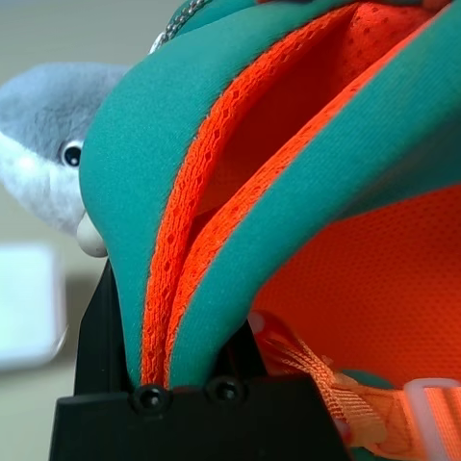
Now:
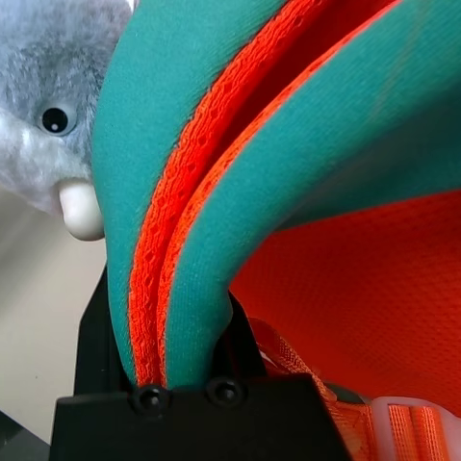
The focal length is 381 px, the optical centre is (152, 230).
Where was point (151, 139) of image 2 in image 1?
moved
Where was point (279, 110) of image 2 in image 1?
moved
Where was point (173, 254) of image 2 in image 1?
moved
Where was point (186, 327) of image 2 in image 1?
moved
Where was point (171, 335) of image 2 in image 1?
moved
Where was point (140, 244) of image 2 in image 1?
moved
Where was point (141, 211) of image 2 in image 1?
moved
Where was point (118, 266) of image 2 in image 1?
moved
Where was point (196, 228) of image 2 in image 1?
moved
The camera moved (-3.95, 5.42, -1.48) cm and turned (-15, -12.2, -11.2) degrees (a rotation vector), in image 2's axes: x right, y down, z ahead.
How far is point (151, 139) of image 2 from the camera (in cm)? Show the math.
Same point in image 1: it moved, so can't triangulate
Depth by eye ≈ 6.6 cm
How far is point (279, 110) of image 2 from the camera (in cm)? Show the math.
Same point in image 1: it moved, so can't triangulate
Depth by eye ≈ 5.4 cm
